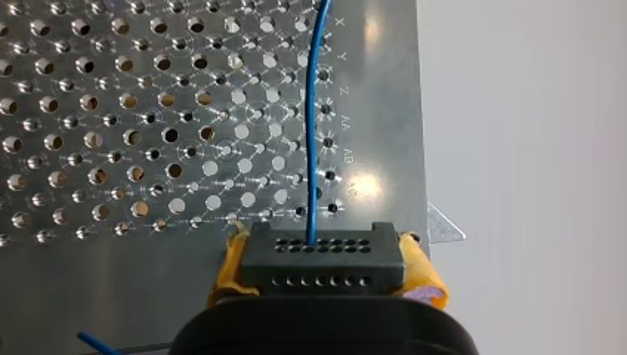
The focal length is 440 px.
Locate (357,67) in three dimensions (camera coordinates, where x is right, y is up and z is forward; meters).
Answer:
(0.025, 0.074, 0.269)

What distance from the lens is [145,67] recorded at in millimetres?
246

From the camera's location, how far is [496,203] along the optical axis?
316mm

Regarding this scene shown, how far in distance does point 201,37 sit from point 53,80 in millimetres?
81

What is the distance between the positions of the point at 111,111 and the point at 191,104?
0.139ft

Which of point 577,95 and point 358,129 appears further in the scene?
point 577,95

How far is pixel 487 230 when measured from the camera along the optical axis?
316mm

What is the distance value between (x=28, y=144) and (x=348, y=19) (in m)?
0.191

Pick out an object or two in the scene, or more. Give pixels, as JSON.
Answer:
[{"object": "black connector", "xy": [321, 256]}]

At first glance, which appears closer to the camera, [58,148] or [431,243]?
[58,148]

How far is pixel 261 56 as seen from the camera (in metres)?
0.257

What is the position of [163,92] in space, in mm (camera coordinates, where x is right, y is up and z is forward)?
(-85, 54, 249)

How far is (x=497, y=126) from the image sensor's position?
0.312 meters

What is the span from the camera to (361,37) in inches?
10.59

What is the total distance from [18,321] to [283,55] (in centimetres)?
20.7

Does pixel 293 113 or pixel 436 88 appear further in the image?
pixel 436 88

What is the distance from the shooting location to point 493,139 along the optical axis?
1.025 feet

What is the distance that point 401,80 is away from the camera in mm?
275
